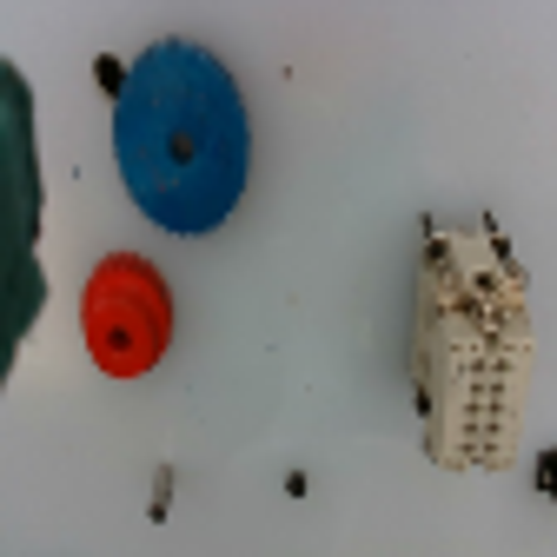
Question: How far back from the lens is pixel 96,122?
Answer: 33.2 centimetres, roughly.

Question: What's the range from the camera to pixel 202,195?
Answer: Maybe 32.0 centimetres.

Question: What's the as-the-crow-flies distance from pixel 414,421 to the blue gear located at 182,142?
Answer: Roughly 26.2 centimetres in a straight line.

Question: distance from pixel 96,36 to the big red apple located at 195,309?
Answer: This photo doesn't show any big red apple.

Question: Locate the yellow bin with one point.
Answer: I can't answer that: there isn't a yellow bin in the photo.

